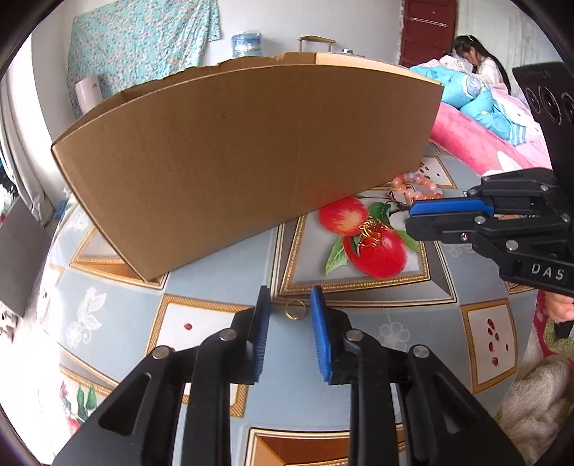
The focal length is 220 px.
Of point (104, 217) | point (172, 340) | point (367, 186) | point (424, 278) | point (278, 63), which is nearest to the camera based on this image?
point (104, 217)

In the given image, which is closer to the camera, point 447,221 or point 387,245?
point 447,221

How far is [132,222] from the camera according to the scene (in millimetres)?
96

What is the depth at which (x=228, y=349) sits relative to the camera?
0.070 meters

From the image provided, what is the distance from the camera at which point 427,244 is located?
0.496 feet

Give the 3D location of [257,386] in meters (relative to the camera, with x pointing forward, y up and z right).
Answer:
(0.095, -0.074, -0.016)

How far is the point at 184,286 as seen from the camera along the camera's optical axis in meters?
0.132

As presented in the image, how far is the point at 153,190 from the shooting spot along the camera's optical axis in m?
0.091

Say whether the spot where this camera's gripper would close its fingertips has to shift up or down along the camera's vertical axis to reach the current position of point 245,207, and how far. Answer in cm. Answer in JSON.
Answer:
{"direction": "up", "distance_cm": 5.6}

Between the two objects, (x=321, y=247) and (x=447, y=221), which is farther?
(x=321, y=247)

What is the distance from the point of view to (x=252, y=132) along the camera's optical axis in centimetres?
9.7

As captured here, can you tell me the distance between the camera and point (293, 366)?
10.2 cm

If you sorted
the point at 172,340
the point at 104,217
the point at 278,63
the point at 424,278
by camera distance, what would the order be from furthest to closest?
the point at 278,63 → the point at 424,278 → the point at 172,340 → the point at 104,217

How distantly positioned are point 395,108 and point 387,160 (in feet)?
0.173

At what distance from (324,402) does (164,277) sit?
5.04 inches

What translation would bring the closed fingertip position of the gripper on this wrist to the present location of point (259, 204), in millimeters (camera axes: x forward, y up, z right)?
(6, 58, -17)

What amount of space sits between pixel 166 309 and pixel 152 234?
0.160 feet

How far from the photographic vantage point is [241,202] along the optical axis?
0.128m

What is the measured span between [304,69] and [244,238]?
0.115 metres

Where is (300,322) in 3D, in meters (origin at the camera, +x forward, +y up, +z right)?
(0.118, -0.045, 0.007)

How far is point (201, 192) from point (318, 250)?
84 mm

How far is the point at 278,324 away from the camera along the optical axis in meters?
0.118

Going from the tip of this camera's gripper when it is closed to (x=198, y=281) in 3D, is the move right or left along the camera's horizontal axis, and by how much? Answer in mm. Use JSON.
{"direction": "left", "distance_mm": 58}

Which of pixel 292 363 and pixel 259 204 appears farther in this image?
pixel 259 204

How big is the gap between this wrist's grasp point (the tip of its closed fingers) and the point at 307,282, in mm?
16

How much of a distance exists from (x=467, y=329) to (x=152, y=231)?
0.209 metres

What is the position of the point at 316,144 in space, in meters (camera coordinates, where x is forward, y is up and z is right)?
(0.122, 0.058, 0.017)
